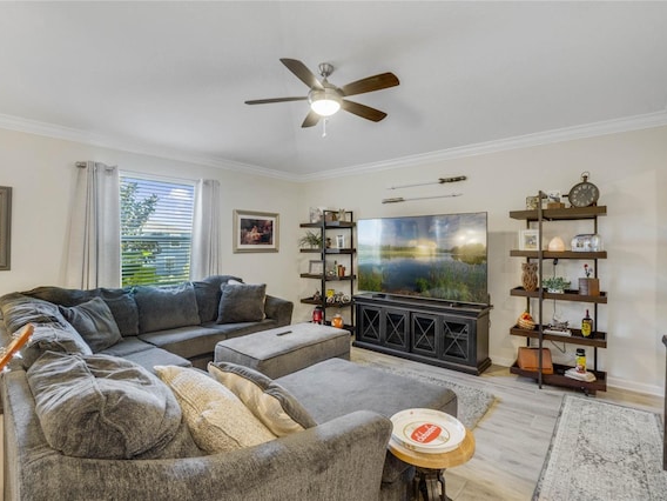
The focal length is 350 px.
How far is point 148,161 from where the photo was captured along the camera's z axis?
4194 millimetres

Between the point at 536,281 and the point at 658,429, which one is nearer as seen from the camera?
the point at 658,429

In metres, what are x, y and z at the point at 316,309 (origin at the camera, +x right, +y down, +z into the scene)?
(-0.25, 0.89, 5.29)

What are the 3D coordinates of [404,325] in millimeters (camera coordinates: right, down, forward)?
(841, 876, 4128)

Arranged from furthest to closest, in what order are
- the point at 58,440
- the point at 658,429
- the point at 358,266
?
1. the point at 358,266
2. the point at 658,429
3. the point at 58,440

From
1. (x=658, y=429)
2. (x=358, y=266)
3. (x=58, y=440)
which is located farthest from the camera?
(x=358, y=266)

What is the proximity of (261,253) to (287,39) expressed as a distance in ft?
11.2

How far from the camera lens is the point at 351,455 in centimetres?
121

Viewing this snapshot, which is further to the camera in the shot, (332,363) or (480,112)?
(480,112)

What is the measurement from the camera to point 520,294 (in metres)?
3.36

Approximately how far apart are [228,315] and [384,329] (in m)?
1.84

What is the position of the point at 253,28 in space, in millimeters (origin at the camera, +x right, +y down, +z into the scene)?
(-487, -1350, 2168)

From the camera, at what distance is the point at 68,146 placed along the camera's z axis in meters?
3.63

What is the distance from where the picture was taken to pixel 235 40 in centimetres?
225

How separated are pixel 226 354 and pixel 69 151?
2.67 metres

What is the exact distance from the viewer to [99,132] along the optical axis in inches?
146

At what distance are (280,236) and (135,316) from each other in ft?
8.23

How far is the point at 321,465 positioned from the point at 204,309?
3228 millimetres

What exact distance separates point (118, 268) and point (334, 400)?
10.1 feet

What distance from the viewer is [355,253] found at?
522 centimetres

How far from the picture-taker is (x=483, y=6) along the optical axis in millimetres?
1886

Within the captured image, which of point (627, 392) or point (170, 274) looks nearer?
point (627, 392)

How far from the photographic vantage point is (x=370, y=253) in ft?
15.2
